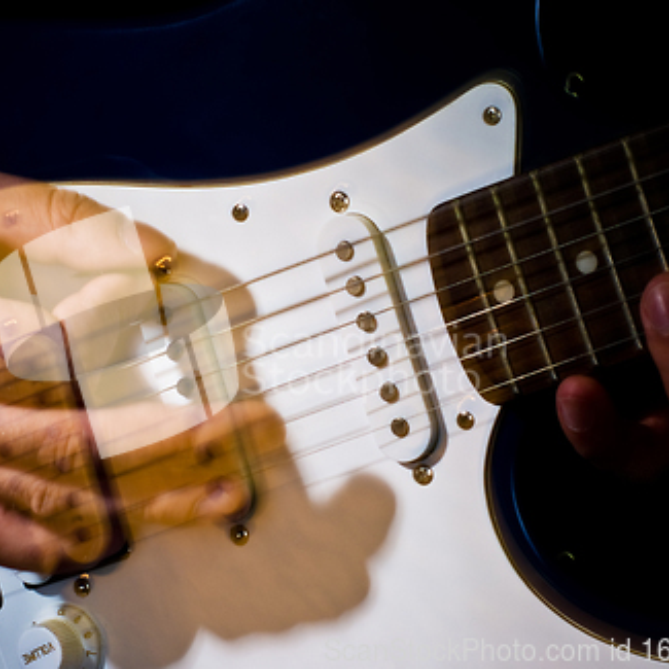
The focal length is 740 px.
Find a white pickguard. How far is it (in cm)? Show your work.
Location: (340, 480)
Opposite edges: (291, 665), (377, 147)
Span in the image = sqrt((377 - 291)**2 + (665 - 147)**2) = 525 px
Actual span ~ 15.7 cm
Distance from the camera = focal length * actual span / span in the image = 740 * 15.7 / 525 = 22.1 cm
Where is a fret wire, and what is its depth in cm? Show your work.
Location: (519, 274)
Opposite edges: (490, 188), (554, 379)
Span in the image = sqrt((554 - 490)**2 + (379 - 188)**2) = 201 px
Actual span ~ 5.5 cm
Distance from the camera = focal length * actual span / span in the image = 740 * 5.5 / 201 = 20.2 cm
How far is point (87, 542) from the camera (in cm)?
23.0
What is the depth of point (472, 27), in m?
0.205
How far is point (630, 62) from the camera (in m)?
0.193
